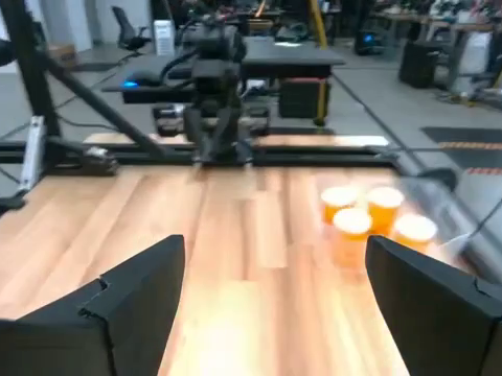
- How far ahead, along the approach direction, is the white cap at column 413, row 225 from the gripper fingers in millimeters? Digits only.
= 299
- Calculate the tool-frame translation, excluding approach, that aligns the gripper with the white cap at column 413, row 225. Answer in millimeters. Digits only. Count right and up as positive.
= (204, -141)
